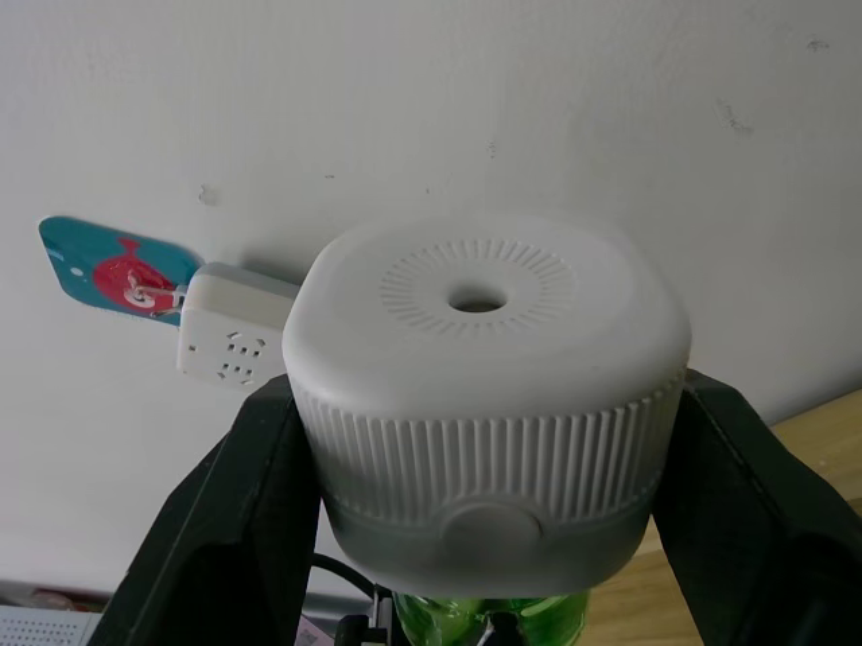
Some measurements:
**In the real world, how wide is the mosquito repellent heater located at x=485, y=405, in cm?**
5.1 centimetres.

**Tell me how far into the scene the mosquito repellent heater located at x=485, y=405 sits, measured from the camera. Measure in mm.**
61 millimetres.

